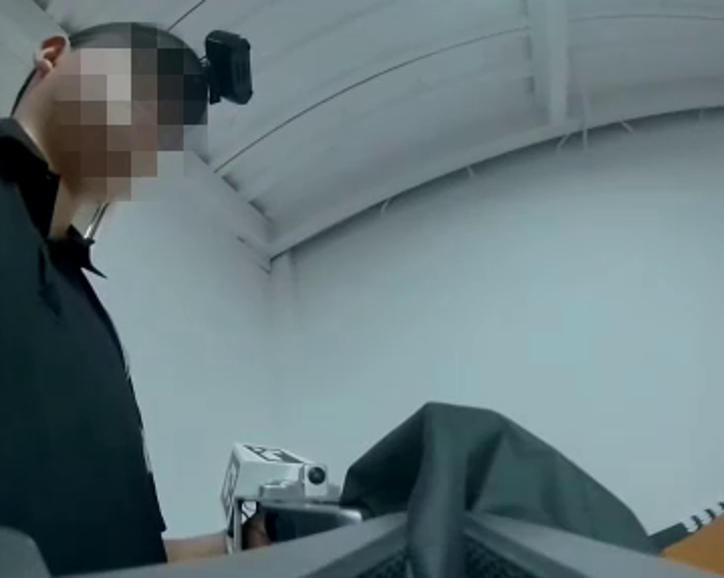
[request] At what distance from the camera does the spot at (537,357) appear in feet? Round it.
[reply] 4
[request] When you look at this picture and think about how far things are from the camera, which would you say is nearer, the spot at (569,250) or the spot at (283,115)?
[reply] spot at (569,250)
[request] Need to know the nearer one: the spot at (253,413) or the spot at (382,222).
[reply] spot at (253,413)
[request] Any idea how far the spot at (569,250) is from the spot at (382,222) in feet? Round it.
[reply] 4
[request] Camera-wise, the spot at (271,297) or the spot at (690,230), which is closer?
[reply] spot at (690,230)
